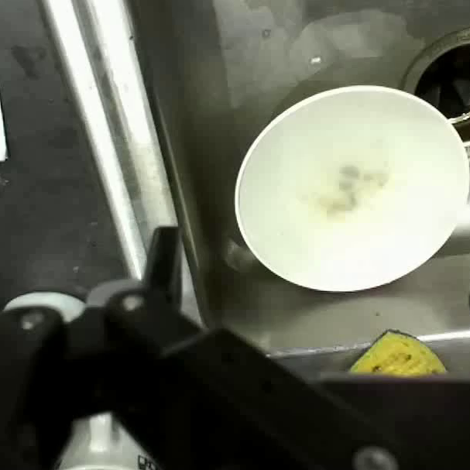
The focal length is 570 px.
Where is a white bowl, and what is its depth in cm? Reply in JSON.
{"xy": [352, 177], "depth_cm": 47.0}
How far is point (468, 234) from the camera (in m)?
0.511
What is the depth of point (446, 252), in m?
0.508
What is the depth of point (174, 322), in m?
0.109
